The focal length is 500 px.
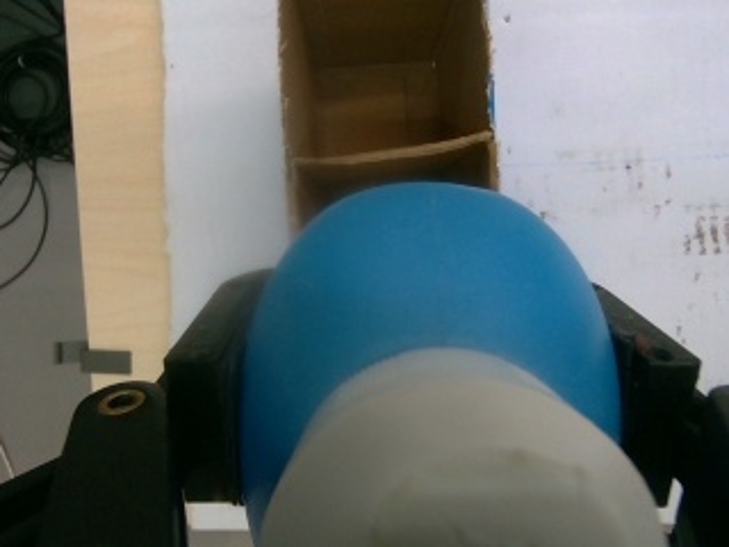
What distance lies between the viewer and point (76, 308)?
3.630 feet

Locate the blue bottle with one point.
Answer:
(422,308)

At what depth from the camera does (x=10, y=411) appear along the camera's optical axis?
1.127 meters

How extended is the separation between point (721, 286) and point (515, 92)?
22.5cm

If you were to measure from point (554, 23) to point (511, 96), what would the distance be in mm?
65

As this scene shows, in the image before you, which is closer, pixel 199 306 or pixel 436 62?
pixel 436 62

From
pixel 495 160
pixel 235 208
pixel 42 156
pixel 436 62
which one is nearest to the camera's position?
pixel 495 160

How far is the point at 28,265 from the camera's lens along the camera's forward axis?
3.613 ft

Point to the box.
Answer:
(388, 103)

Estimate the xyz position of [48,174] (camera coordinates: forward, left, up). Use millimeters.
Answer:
(1081, 700, 220)

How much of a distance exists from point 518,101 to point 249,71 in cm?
21.6

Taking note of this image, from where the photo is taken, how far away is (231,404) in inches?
2.93

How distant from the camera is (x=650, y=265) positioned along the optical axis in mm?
396

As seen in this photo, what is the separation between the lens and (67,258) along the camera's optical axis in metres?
1.098

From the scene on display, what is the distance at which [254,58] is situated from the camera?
1.304ft

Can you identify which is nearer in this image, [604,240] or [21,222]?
[604,240]

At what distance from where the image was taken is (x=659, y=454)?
0.075m

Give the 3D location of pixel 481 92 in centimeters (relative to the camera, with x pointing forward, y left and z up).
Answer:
(24.4, -5.8, 8.9)
